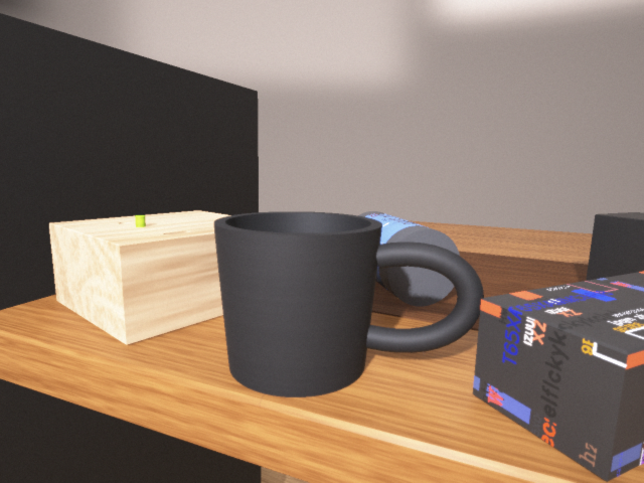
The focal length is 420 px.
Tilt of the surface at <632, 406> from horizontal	90°
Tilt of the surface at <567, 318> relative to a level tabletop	0°
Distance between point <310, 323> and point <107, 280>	5 inches
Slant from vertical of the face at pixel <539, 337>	0°
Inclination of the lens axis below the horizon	11°
